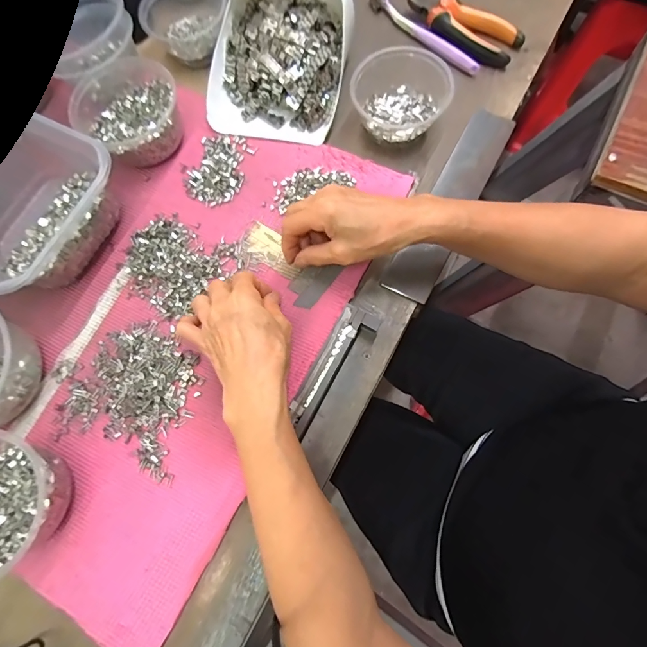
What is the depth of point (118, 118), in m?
0.400
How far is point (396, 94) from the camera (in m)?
0.387
